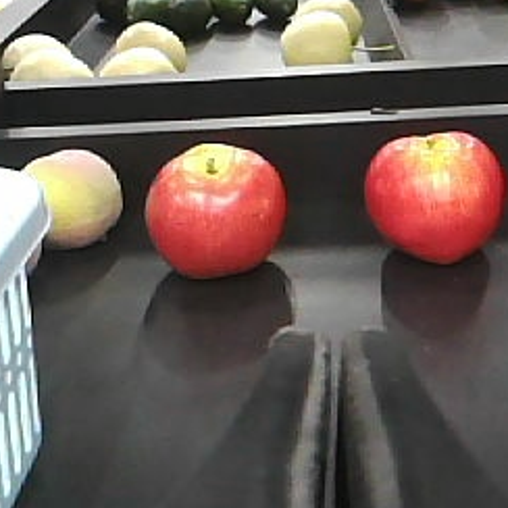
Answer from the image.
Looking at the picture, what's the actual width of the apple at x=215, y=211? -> 0.097 m
